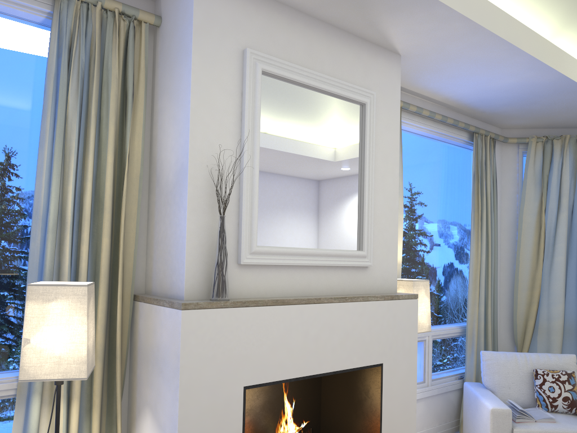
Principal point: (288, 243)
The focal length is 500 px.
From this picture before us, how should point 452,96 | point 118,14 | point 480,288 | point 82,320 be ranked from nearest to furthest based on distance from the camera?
point 82,320, point 118,14, point 452,96, point 480,288

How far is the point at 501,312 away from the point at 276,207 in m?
2.88

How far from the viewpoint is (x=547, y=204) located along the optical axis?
4228 mm

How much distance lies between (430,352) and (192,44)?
272 cm

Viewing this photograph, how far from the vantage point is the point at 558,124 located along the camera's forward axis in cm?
420

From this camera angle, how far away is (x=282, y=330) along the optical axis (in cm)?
218

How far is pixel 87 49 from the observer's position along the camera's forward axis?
6.88 ft

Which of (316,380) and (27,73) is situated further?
(316,380)

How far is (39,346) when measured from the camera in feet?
5.39

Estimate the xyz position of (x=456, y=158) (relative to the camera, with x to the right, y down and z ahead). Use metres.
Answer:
(1.37, -0.69, 4.06)

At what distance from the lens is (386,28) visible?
2551mm

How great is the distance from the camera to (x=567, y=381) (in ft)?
10.7

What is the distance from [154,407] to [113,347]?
1.10 ft

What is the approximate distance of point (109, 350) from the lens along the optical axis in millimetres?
2147

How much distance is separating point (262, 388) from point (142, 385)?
29.4 inches

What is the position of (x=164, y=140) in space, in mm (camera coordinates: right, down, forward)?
(-544, -452, 2196)

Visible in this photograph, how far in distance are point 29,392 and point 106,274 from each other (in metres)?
0.53

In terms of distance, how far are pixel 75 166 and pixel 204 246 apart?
0.61 meters

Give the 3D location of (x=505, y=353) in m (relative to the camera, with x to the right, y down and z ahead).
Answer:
(1.51, 0.77, 3.48)

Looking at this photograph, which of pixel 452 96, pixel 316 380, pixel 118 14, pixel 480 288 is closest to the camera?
pixel 118 14

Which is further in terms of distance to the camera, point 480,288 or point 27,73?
point 480,288

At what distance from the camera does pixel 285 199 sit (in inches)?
91.2

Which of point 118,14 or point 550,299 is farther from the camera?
point 550,299
